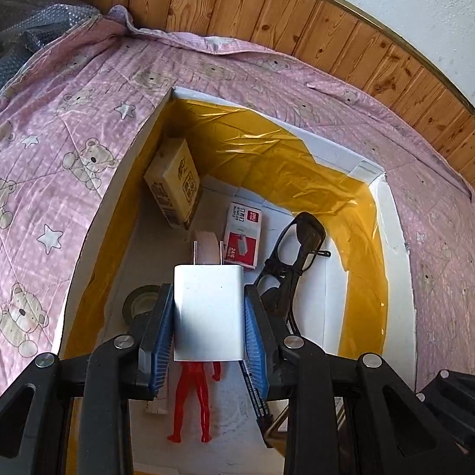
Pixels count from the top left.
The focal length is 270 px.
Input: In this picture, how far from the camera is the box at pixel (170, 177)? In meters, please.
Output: It's 0.218 meters away.
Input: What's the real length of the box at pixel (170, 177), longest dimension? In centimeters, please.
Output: Around 8.2 centimeters long.
